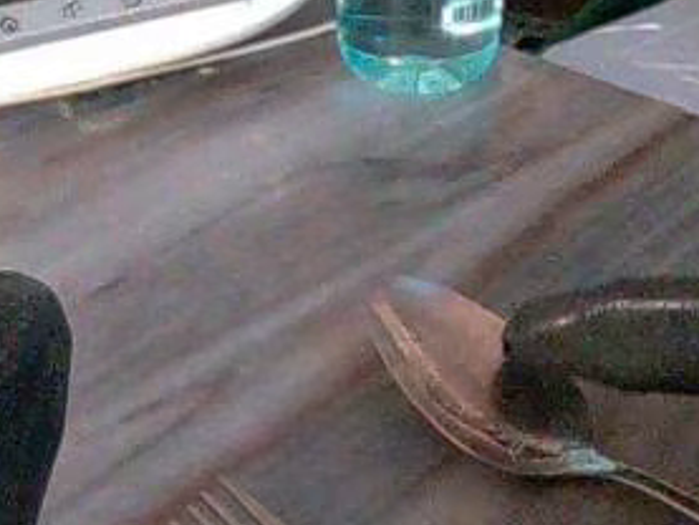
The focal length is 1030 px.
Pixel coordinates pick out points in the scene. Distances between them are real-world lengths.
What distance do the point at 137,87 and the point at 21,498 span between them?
37.1 centimetres

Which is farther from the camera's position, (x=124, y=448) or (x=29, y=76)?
(x=29, y=76)

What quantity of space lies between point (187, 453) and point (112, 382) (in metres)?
0.036

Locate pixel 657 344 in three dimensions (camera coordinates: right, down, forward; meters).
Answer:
(0.069, 0.018, 0.230)

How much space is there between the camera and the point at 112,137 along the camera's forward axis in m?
0.399

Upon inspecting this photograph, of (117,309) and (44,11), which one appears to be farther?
(44,11)

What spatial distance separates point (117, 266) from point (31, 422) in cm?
24.1

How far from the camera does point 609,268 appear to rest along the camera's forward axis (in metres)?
0.320

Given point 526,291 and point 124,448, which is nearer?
point 124,448

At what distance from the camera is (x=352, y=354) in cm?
28.4

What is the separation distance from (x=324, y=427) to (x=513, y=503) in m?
0.051

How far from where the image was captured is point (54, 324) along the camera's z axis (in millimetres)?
92

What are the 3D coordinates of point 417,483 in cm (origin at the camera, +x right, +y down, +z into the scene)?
(1.6, 5.2, 24.2)

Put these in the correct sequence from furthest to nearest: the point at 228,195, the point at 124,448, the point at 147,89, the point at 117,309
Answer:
the point at 147,89
the point at 228,195
the point at 117,309
the point at 124,448

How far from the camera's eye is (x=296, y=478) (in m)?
0.243

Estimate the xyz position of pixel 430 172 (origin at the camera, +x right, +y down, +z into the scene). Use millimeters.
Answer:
(29, -32, 374)

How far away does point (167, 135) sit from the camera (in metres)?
0.401

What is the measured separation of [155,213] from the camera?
35.0 centimetres

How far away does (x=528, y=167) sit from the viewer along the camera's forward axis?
0.378 metres

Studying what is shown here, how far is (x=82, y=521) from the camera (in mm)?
231

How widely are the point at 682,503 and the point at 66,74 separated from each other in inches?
10.79

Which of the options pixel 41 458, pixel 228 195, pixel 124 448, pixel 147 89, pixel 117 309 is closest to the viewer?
pixel 41 458

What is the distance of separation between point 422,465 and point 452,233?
0.109 m
